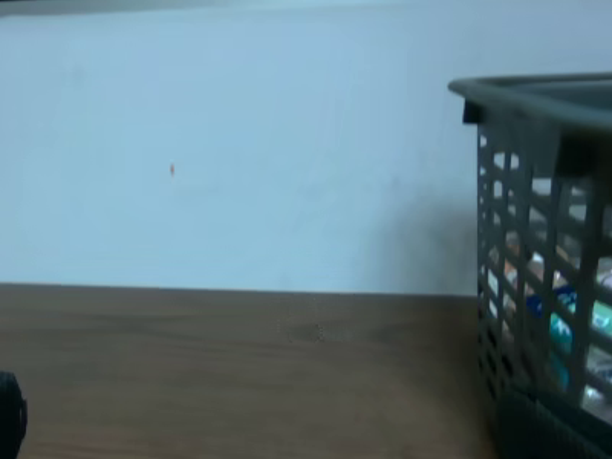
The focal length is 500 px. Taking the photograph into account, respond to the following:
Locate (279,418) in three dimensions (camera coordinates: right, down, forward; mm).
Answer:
(-24, 165, 435)

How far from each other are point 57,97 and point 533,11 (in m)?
0.563

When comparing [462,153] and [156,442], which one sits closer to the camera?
[156,442]

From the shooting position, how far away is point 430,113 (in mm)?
590

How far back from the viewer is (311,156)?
610 millimetres

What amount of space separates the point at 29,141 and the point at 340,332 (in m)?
0.464

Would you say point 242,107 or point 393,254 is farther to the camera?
point 393,254

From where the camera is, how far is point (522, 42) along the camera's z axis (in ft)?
1.854

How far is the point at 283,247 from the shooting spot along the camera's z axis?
649mm

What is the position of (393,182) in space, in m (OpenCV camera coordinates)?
(0.105, -0.057, 0.617)

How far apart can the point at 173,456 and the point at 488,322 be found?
0.268 meters

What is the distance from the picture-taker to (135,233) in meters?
0.652

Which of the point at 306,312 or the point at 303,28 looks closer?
the point at 303,28

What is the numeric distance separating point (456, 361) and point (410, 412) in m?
0.098

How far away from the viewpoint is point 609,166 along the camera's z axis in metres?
0.206

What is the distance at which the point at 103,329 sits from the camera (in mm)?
566

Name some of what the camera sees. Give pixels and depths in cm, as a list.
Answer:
- white wall [196, 150]: 61.3 cm

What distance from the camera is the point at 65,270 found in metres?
0.674
